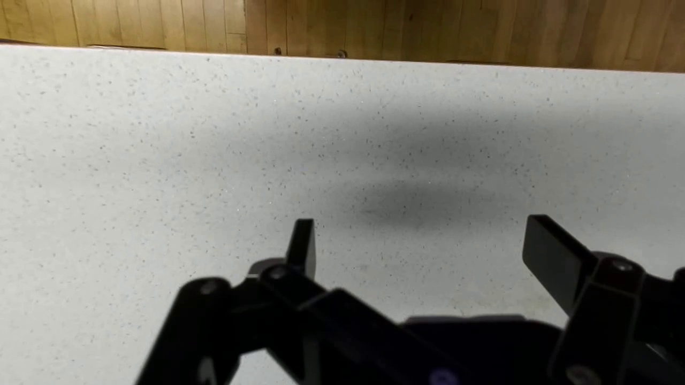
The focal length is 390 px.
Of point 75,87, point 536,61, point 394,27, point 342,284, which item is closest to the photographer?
point 75,87

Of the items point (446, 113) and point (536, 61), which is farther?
point (536, 61)

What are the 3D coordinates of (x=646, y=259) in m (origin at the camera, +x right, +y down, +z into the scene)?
(0.386, 0.091, 0.502)

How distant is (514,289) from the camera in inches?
19.55

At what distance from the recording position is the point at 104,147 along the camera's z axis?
0.379 m

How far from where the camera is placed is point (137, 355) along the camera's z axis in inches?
18.45

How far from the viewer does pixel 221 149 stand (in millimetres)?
392

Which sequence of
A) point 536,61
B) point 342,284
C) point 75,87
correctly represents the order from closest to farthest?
point 75,87, point 342,284, point 536,61

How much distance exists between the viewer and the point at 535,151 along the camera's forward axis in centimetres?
43.0

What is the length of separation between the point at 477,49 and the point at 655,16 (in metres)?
0.579

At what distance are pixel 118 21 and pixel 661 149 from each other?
4.143 ft

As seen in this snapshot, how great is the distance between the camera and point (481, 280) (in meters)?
0.485

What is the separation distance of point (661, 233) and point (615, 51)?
40.54 inches

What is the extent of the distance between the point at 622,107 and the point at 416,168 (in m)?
0.232

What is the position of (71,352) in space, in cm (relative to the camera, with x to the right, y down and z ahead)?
(-32.1, 19.2, 45.7)

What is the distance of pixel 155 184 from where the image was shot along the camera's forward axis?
397mm

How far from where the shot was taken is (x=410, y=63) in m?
0.381

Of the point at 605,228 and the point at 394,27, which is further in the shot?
the point at 394,27

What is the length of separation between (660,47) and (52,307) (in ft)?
5.541

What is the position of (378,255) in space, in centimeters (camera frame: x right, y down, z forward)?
(3.8, 7.9, 45.6)

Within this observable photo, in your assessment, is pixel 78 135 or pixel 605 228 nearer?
pixel 78 135

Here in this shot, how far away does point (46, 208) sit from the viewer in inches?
15.51

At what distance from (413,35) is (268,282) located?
1197 millimetres
